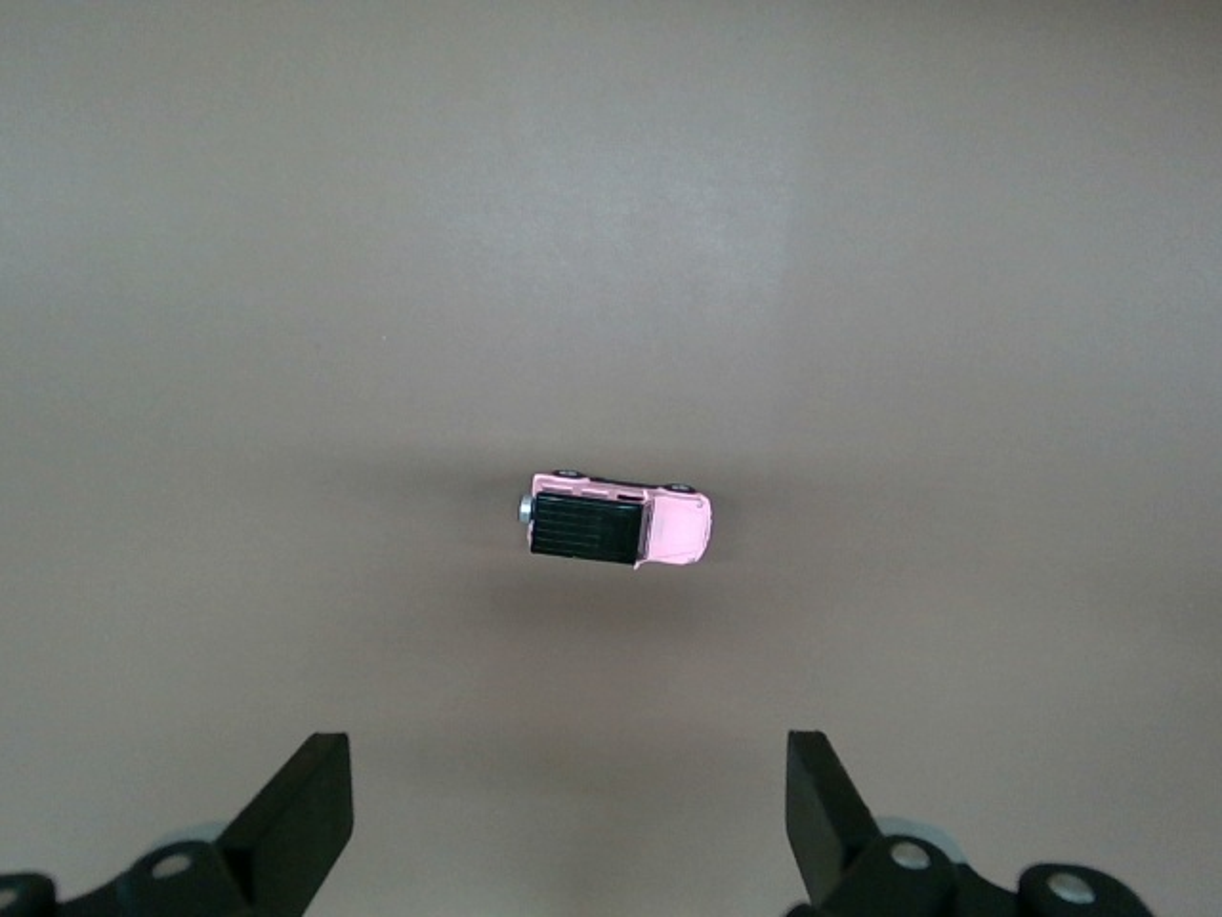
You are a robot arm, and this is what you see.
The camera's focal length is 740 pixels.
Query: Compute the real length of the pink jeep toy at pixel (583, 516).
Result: 5.1 inches
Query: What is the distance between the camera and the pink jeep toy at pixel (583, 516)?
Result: 19.1 inches
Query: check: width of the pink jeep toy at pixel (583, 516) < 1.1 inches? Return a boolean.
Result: false
